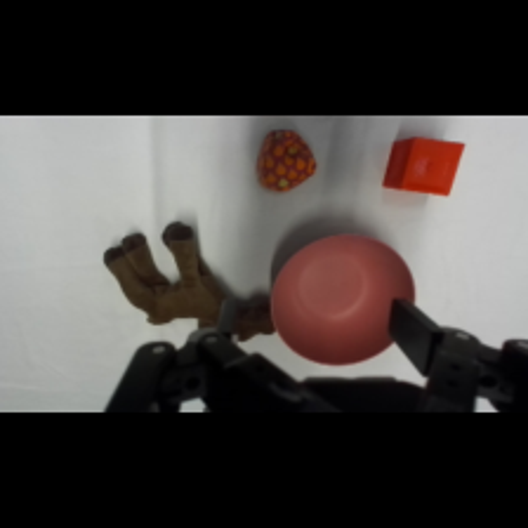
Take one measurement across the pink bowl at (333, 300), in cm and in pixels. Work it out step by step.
Physical span ≈ 17.5 cm
Opposite edges: (308, 356), (372, 241)
Apparent span = sqrt((372 - 308)^2 + (356 - 241)^2) = 132 px
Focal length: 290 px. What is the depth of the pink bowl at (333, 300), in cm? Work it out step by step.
Distance from the camera = focal length * physical span / apparent span = 290 * 17.5 / 132 = 38.4 cm
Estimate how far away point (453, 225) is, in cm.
38.5
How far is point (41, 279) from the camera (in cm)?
41.4
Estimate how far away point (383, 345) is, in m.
0.375
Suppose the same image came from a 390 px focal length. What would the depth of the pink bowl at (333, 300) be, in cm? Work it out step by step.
Distance from the camera = focal length * physical span / apparent span = 390 * 17.5 / 132 = 51.7 cm
